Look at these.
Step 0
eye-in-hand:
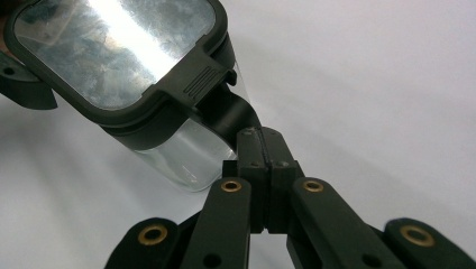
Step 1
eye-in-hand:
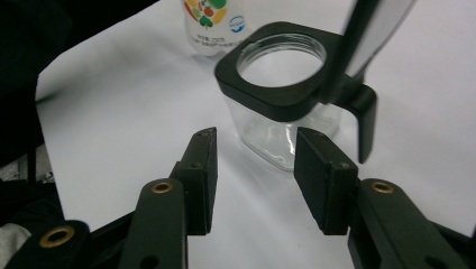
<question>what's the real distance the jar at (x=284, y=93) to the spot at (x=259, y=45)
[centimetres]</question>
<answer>5.8 cm</answer>
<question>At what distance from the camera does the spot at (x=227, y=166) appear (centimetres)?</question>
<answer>21.4 cm</answer>
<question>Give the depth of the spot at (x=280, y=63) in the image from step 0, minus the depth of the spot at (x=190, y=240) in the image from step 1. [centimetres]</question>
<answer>2.9 cm</answer>
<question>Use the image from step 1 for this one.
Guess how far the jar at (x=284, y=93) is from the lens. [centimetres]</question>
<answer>13.9 cm</answer>
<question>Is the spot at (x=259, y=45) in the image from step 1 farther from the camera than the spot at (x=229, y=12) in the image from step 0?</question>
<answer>no</answer>
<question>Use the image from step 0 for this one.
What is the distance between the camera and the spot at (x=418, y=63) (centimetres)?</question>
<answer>17.6 cm</answer>
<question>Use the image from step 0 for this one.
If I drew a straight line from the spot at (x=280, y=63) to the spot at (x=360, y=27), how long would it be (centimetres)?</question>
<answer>7.6 cm</answer>
